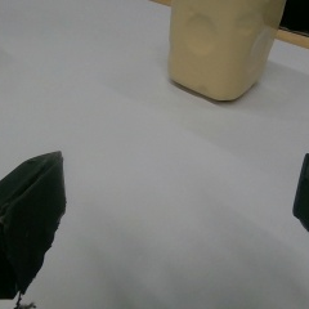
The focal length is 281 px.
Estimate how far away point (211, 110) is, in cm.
26.7
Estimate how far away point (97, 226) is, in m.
0.177
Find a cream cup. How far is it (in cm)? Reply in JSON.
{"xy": [223, 44], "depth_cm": 22.9}
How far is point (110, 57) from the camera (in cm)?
34.0
